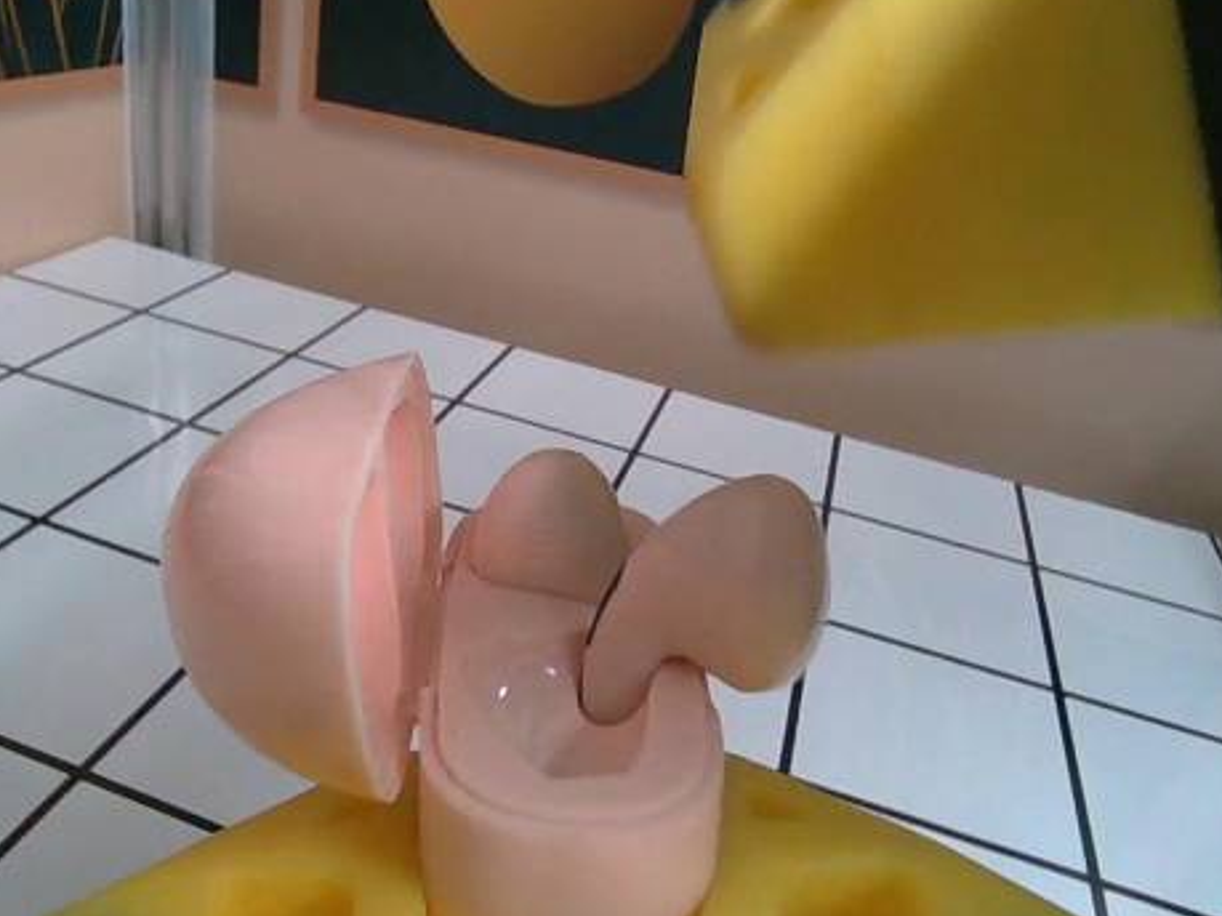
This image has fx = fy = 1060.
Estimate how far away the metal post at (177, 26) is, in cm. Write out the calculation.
True size ≈ 5.9 cm
Edge pixels: (121, 26), (214, 26)
Apparent size = 214 - 121 = 93 px
Depth = focal length * true size / apparent size = 1060 * 5.9 / 93 = 67.2 cm
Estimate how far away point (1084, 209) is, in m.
0.087
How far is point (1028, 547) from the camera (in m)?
0.521
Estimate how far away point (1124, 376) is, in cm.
60.5
